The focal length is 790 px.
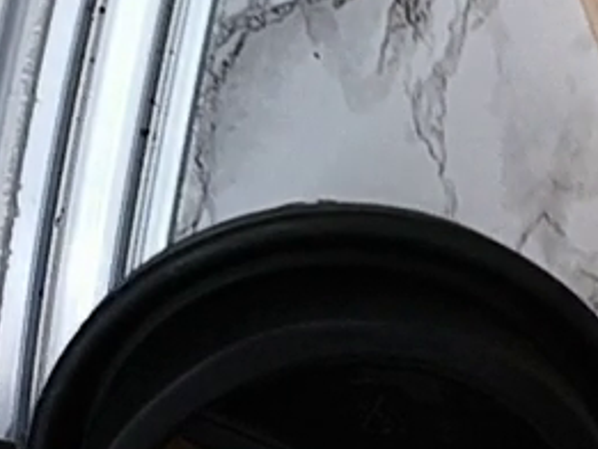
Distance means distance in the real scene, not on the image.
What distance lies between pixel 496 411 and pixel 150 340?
41mm

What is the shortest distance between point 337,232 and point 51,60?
0.209 meters

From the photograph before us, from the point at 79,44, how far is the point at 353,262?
209 millimetres

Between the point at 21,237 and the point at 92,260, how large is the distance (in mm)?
28

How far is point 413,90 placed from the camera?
0.879ft

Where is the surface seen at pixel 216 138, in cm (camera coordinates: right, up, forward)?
(-2.8, 2.9, 27.0)

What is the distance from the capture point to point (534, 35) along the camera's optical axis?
26.7 centimetres

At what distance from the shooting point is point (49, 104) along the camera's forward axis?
27.2 cm

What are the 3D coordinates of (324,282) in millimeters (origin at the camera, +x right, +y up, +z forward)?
(3, -7, 90)

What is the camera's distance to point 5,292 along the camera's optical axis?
0.275 metres

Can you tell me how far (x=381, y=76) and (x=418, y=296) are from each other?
0.618 feet

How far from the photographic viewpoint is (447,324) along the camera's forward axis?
0.086 m

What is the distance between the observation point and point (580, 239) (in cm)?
27.0

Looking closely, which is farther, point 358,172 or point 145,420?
point 358,172

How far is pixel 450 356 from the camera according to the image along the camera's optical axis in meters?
0.083

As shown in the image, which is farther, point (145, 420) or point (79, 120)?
point (79, 120)

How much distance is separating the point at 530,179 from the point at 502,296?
7.35 inches

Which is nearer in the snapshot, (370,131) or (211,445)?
(211,445)

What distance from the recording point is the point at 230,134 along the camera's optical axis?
0.884 feet

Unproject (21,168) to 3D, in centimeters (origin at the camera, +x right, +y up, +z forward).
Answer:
(-10.0, 1.8, 27.3)

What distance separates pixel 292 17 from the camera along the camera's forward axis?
10.52 inches
